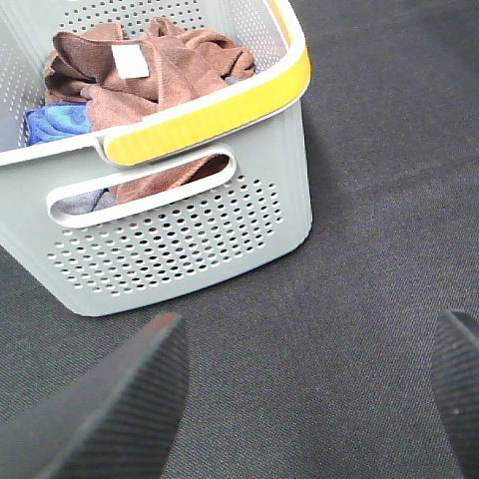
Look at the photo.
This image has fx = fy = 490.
Checking alignment with the small white label: does the arm go left or right? Answer in a sentence. -> Relative to the end effector, the small white label falls on the left.
Checking alignment with the crumpled brown cloth towel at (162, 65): does the arm go left or right? Answer in a sentence. -> Relative to the end effector, the crumpled brown cloth towel falls on the left.
Suppose you drive the end effector forward by 50 cm. Would you still come up short of the small white label? -> Nope.
